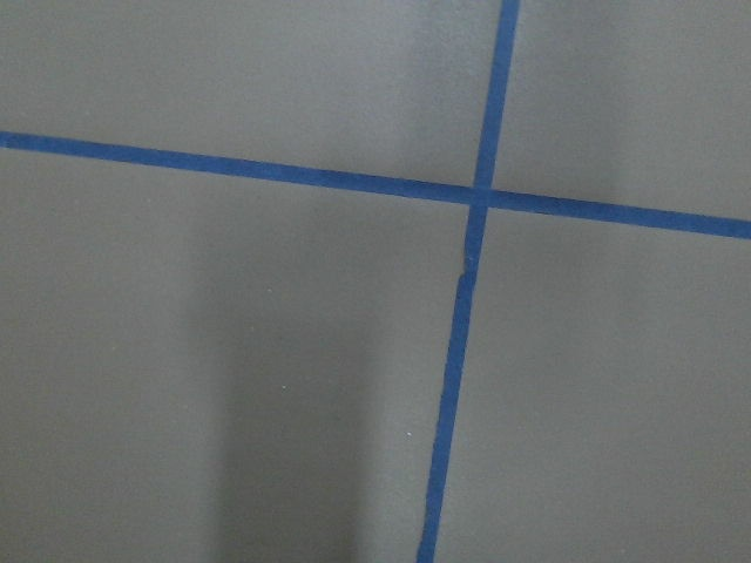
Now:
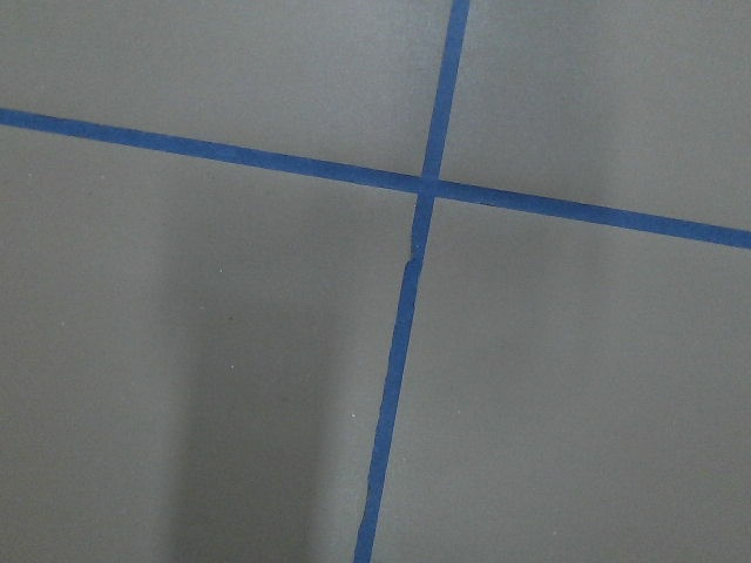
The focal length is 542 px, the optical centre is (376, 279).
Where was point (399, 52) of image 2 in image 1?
[446, 59]
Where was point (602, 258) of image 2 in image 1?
[665, 266]
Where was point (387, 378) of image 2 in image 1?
[443, 395]
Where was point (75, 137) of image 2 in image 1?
[120, 160]
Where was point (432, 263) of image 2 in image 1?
[486, 276]
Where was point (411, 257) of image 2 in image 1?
[464, 270]
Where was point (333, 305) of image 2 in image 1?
[386, 322]
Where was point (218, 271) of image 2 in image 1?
[268, 291]
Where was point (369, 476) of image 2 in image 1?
[427, 496]
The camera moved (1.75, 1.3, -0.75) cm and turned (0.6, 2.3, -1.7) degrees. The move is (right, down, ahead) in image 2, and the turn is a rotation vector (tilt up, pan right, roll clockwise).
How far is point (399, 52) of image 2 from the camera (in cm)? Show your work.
In image 1: (446, 59)
Lens distortion: small
Without the rotation = (446, 59) rotated by (-0.6, -2.3, 1.7) degrees = (430, 68)
Shift in x = 430 - 399 = 31 px
Pixels from centre = 430 - 376 = 54 px
Depth = (focal length * move right - pixels from centre * move ahead) / shift = (542 * 1.75 - 54 * (-0.75)) / 31 = (948.5 - (-40.5)) / 31 = 989 / 31 = 31.9 cm
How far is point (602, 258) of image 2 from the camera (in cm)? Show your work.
In image 1: (665, 266)
Lens distortion: small
Without the rotation = (665, 266) rotated by (-0.6, -2.3, 1.7) degrees = (638, 280)
Shift in x = 638 - 602 = 36 px
Pixels from centre = 638 - 376 = 262 px
Depth = (focal length * move right - pixels from centre * move ahead) / shift = (542 * 1.75 - 262 * (-0.75)) / 36 = (948.5 - (-196.5)) / 36 = 1145 / 36 = 31.8 cm
